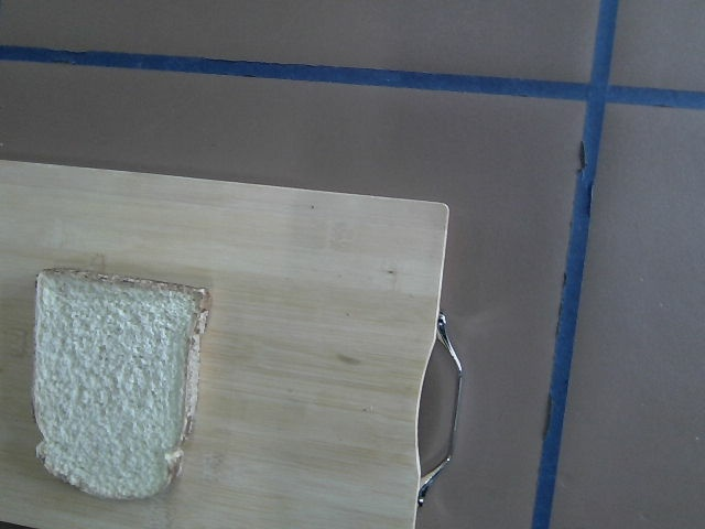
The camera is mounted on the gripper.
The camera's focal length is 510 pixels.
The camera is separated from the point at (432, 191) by 31.6cm.
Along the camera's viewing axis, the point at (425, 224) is 30.5cm out.
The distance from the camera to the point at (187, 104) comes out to 33.7cm.
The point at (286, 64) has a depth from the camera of 32.8cm.
